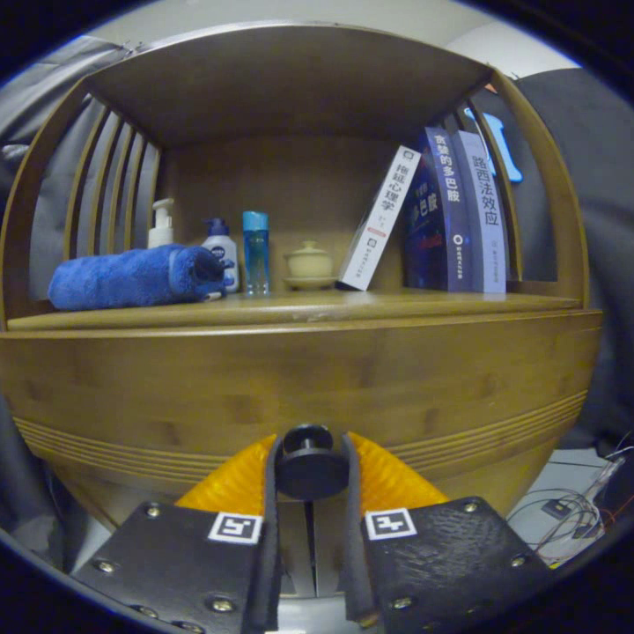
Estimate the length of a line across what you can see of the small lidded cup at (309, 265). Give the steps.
Real size: about 6.7 cm
Edges: (286, 265), (333, 265)
Size in the image = 333 - 286 = 47 px
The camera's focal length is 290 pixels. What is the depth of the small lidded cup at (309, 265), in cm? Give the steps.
Distance from the camera = focal length * real size / size in the image = 290 * 6.7 / 47 = 41.3 cm
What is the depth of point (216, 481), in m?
0.095
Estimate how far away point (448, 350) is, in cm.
15.1
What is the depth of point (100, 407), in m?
0.143
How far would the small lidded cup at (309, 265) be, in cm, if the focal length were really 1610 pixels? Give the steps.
Distance from the camera = focal length * real size / size in the image = 1610 * 6.7 / 47 = 229.5 cm
